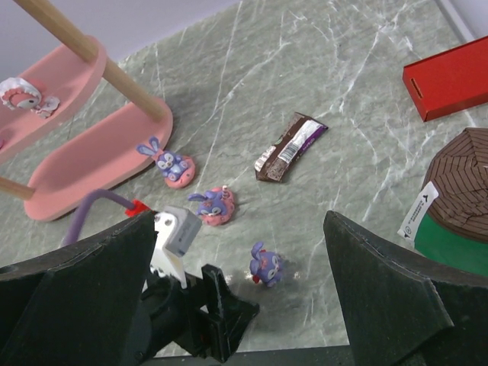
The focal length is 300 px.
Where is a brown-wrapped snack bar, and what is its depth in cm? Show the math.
Pixel: (303, 130)
Endpoints: (259, 180), (313, 119)
Apparent span = sqrt((313 - 259)**2 + (180 - 119)**2) = 81 px
Actual span ~ 12.4 cm
Distance = focal length * actual span / apparent span = 300 * 12.4 / 81 = 45.9 cm
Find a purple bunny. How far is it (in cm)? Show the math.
Pixel: (171, 164)
Endpoints: (150, 144), (181, 174)
Apparent span = sqrt((181 - 150)**2 + (174 - 144)**2) = 43 px
Actual span ~ 7.4 cm
Distance = focal length * actual span / apparent span = 300 * 7.4 / 43 = 51.6 cm
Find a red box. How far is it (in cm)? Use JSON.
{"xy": [446, 83], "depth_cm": 38.8}
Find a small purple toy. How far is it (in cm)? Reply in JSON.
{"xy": [267, 264], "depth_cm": 35.9}
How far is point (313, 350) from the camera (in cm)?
35.2
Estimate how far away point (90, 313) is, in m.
0.090
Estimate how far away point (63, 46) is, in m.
0.497
